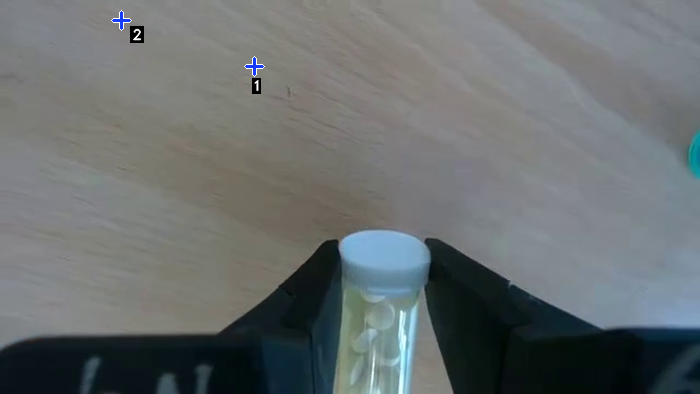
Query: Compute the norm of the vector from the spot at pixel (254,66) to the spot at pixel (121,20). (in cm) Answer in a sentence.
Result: Measured point to point, the spot at pixel (254,66) and the spot at pixel (121,20) are 3.6 centimeters apart.
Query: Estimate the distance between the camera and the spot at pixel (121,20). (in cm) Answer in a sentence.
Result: The camera's distance to the spot at pixel (121,20) comes out to 9.3 centimeters.
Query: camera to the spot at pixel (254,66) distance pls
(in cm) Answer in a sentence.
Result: From the lens, the spot at pixel (254,66) is about 9.8 centimeters away.
